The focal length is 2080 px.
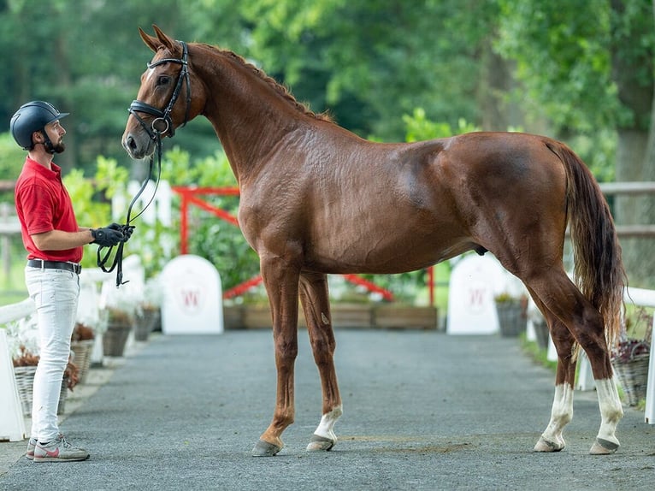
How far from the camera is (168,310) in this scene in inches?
1094

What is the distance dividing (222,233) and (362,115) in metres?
43.8

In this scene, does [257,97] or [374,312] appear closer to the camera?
[257,97]

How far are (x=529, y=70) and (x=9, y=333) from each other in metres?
26.6

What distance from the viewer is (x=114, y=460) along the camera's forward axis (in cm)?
1205

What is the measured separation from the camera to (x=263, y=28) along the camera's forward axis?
183 feet

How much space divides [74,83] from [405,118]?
50.7m

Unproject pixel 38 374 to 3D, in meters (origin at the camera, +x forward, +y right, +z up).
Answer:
(12.13, -1.68, -0.75)

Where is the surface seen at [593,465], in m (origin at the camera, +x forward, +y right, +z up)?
(11.27, 1.44, -1.19)

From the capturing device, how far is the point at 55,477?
11.1m

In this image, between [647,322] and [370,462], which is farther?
[647,322]

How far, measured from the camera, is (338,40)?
200 ft

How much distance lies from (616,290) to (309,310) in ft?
7.17

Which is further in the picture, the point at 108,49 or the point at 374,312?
the point at 108,49

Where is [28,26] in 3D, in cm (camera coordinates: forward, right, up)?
(7444, -1067, 783)

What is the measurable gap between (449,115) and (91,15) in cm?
1521

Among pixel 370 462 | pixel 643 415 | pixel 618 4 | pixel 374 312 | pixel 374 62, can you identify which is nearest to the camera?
pixel 370 462

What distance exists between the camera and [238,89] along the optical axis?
527 inches

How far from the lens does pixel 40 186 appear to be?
1184 centimetres

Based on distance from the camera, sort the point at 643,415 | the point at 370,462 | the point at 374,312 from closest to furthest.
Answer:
1. the point at 370,462
2. the point at 643,415
3. the point at 374,312

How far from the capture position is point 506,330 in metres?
26.5

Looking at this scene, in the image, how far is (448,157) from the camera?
12.0 metres

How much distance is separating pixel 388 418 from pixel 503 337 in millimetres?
11842
